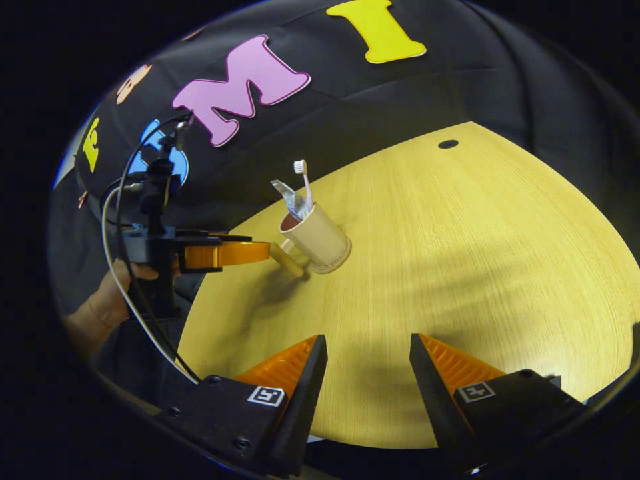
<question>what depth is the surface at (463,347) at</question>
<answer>14.2 cm from the camera.</answer>
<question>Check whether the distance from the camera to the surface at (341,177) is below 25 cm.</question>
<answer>Nope.</answer>
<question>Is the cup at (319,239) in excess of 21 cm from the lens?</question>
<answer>Yep.</answer>
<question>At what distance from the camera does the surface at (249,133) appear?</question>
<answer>Roughly 53.1 cm from the viewpoint.</answer>
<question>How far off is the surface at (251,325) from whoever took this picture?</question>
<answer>37.1 cm, roughly.</answer>
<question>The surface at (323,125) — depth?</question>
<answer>Depth: 51.8 cm.</answer>
